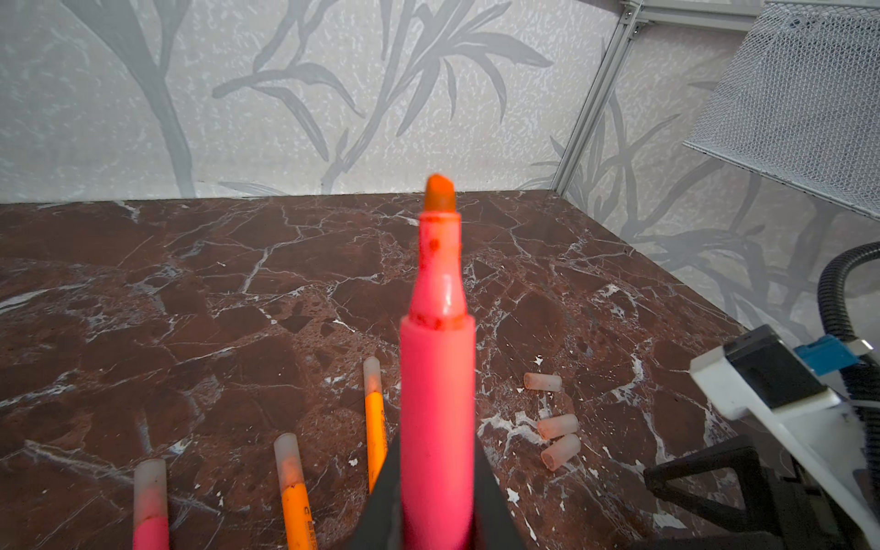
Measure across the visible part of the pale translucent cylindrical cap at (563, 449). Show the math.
Physical size: about 3.9 cm
Edge pixels: (544, 464), (579, 438)
Apparent size = sqrt((579 - 544)^2 + (464 - 438)^2) = 44 px
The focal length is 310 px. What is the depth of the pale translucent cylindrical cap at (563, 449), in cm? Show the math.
Depth = focal length * physical size / apparent size = 310 * 3.9 / 44 = 27.5 cm
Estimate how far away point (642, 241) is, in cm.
69.3
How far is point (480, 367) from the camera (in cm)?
33.0
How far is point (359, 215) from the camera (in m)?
0.508
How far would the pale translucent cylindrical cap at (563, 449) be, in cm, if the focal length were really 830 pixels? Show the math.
Depth = focal length * physical size / apparent size = 830 * 3.9 / 44 = 73.6 cm
